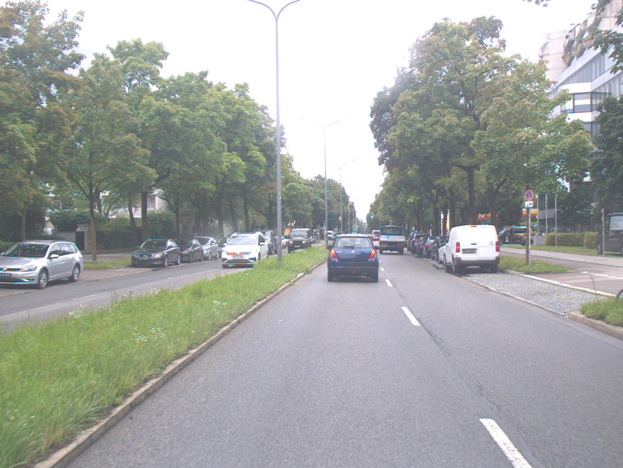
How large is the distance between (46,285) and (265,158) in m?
40.9

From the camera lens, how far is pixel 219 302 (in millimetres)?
11496

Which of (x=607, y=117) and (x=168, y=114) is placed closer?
(x=168, y=114)

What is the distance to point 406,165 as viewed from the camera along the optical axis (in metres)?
44.0

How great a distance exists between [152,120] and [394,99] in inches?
553

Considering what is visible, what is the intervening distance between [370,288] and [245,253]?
14700 millimetres

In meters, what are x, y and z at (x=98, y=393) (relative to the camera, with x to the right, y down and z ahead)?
(-1.67, 1.19, 5.49)

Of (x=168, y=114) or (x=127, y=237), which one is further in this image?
(x=127, y=237)

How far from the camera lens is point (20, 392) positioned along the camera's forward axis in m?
4.60

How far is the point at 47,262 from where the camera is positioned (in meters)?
23.3

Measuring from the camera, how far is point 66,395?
16.4 feet

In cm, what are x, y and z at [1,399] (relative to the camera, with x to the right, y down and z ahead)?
(-204, 104, 465)

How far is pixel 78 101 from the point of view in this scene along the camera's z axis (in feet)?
106

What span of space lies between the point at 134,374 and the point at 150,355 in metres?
0.75

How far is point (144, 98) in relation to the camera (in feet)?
129

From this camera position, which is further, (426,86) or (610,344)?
(426,86)

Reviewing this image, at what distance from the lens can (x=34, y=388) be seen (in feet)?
16.2

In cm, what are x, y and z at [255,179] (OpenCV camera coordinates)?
(-588, -559, 7340)

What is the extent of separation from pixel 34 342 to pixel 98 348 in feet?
3.07

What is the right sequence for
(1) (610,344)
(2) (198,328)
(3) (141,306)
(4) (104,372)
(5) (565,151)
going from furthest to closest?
(5) (565,151)
(3) (141,306)
(1) (610,344)
(2) (198,328)
(4) (104,372)

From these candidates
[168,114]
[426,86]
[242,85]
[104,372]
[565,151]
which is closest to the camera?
[104,372]

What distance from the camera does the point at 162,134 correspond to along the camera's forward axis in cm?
3964

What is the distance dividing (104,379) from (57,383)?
55 cm
